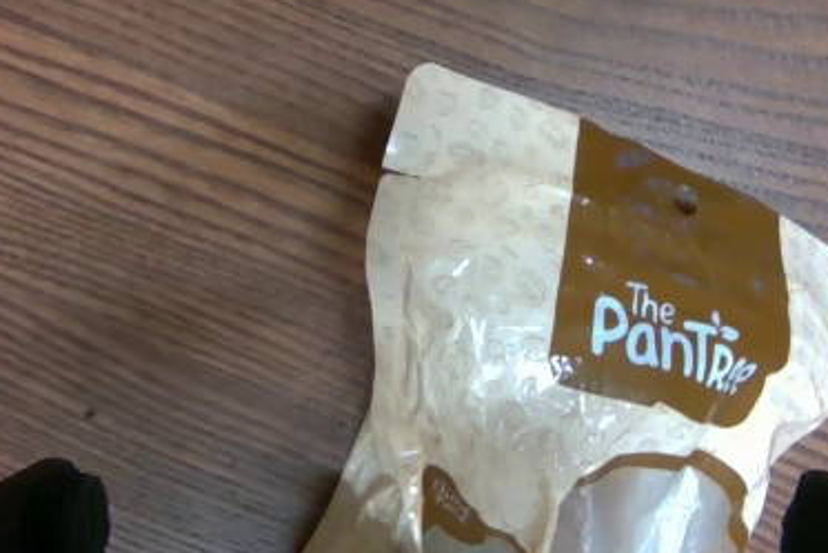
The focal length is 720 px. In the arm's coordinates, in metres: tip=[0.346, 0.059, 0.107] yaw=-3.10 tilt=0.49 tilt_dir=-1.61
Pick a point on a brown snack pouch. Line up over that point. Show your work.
Brown snack pouch: at (620, 320)
Spot straight below the gripper: (419, 409)
Gap right in the picture ≈ 0.044 m
Gap up in the picture ≈ 0.020 m
Picture right, in the arm's axes = (cos(yaw), sin(yaw)) = (cos(-3.10), sin(-3.10)) = (-0.999, -0.042)
Picture up, in the arm's axes = (-sin(yaw), cos(yaw)) = (0.042, -0.999)
Move = gap right · picture right + gap up · picture up = 0.044 · (-0.999, -0.042) + 0.020 · (0.042, -0.999) = (-0.043, -0.022) m
Goal = tip + move = (0.346, 0.059) + (-0.043, -0.022) = (0.303, 0.037) m
Distance to move = √((-0.043)² + (-0.022)²) = 0.048 m
Already lined up (within 0.02 m)? 0.048 ≥ 0.02, so no
